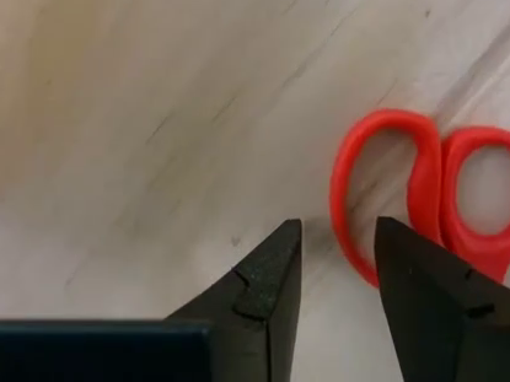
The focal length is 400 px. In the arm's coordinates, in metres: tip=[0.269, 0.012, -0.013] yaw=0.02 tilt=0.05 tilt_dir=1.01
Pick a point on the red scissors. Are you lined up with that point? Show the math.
Red scissors: at (438, 193)
Where the gripper would land: (339, 233)
Gap right in the picture ≈ 0.026 m
Gap up in the picture ≈ 0.012 m
Picture right, in the arm's axes = (cos(yaw), sin(yaw)) = (cos(0.02), sin(0.02)) = (1.000, 0.020)
Picture up, in the arm's axes = (-sin(yaw), cos(yaw)) = (-0.020, 1.000)
Move = gap right × picture right + gap up × picture up = 0.026 × (1.000, 0.020) + 0.012 × (-0.020, 1.000) = (0.026, 0.013) m
Goal = tip + move = (0.269, 0.012) + (0.026, 0.013) = (0.295, 0.025) m
Length of the move = √(0.026² + 0.013²) = 0.029 m
Lined up (within 0.02 m)? 0.029 ≥ 0.02, so no
